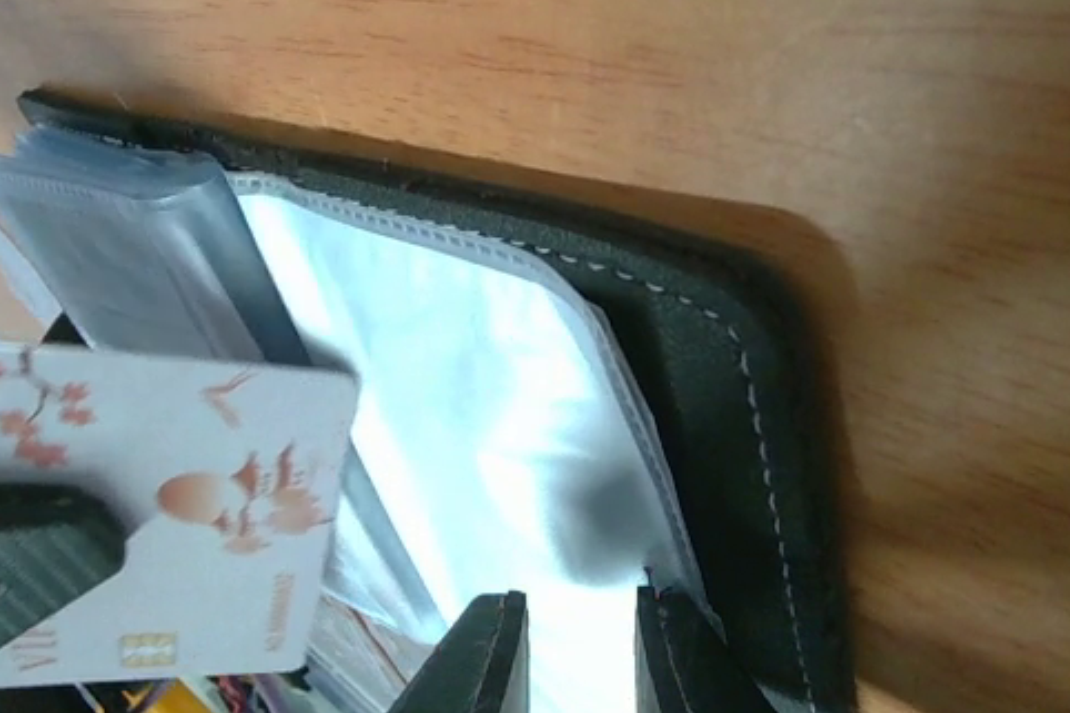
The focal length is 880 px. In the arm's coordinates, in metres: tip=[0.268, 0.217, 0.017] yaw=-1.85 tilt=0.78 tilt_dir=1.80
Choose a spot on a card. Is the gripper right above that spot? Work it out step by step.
Card: pixel (212, 456)
Spot straight below the gripper: (620, 596)
Error right in the picture: about -0.058 m
Error up in the picture: about -0.007 m (measured parallel to the ground, though from here the point appears above the landing spot)
Picture right, in the arm's axes = (cos(yaw), sin(yaw)) = (cos(-1.85), sin(-1.85)) = (-0.276, -0.961)
Picture up, in the arm's axes = (-sin(yaw), cos(yaw)) = (0.961, -0.276)
Move = error right * picture right + error up * picture up = -0.058 * (-0.276, -0.961) + (-0.007) * (0.961, -0.276) = (0.009, 0.058) m
Target = tip + move = (0.268, 0.217) + (0.009, 0.058) = (0.277, 0.275) m
Length of the move = sqrt(0.009^2 + 0.058^2) = 0.059 m
Lined up (within 0.02 m)? 0.059 >= 0.02, so no
